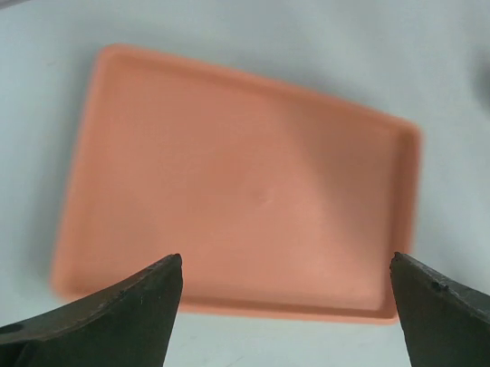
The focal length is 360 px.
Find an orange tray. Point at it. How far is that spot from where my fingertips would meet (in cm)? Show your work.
Where the fingertips would meet: pixel (284, 259), depth ≈ 14.9 cm
Orange tray: pixel (279, 185), depth ≈ 36.6 cm
Ahead = object depth − fingertip depth = 36.6 − 14.9 = 21.7 cm
Right of the fingertips ≈ -0.8 cm
Down from the fingertips ≈ -5.0 cm
Distance = √(ahead² + right² + down²) = √(21.7² + (-0.8)² + (-5.0)²) = 22.3 cm
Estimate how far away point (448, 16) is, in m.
0.445
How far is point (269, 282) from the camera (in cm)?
36.2
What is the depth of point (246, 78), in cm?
35.3
